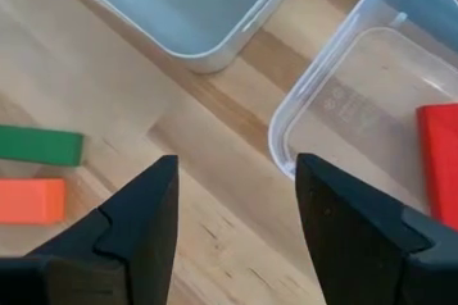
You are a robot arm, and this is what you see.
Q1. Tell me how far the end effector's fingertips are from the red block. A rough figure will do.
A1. roughly 8 in

